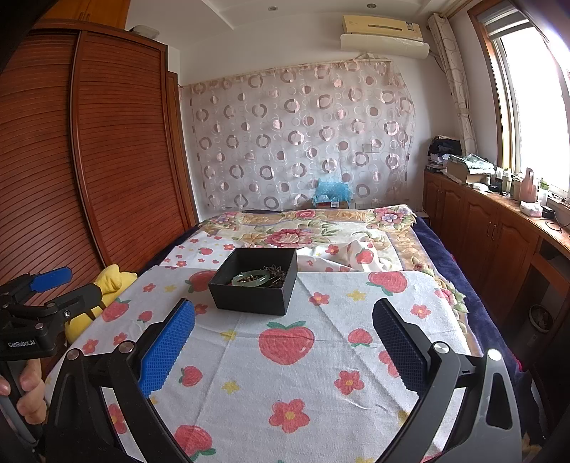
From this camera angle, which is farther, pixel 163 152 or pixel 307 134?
pixel 307 134

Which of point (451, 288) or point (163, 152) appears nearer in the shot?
point (451, 288)

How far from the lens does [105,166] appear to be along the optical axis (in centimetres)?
71.9

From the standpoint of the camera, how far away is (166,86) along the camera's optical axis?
101.3 cm

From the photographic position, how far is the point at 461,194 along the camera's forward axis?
1223 mm

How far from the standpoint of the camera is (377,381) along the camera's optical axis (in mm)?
205

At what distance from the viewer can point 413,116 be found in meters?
1.59

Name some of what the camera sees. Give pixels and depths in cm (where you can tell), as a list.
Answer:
- pale green bangle [249, 279]
- yellow plush toy [107, 281]: 53.7 cm
- black open box [249, 296]: 32.8 cm
- strawberry-print cloth [285, 374]: 23.7 cm

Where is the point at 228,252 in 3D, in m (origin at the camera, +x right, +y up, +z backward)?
(-0.292, -0.065, -1.128)

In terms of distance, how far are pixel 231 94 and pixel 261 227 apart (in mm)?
1475

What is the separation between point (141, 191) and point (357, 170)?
1821 millimetres

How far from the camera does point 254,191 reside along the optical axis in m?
2.22

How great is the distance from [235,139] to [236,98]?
442mm

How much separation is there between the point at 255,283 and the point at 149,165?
1099 millimetres

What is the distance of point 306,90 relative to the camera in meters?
1.70

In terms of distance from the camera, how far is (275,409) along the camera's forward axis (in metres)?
0.19

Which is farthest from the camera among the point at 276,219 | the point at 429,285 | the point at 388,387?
the point at 276,219

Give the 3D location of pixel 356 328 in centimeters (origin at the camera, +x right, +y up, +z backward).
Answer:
(10.5, -12.9, -29.0)
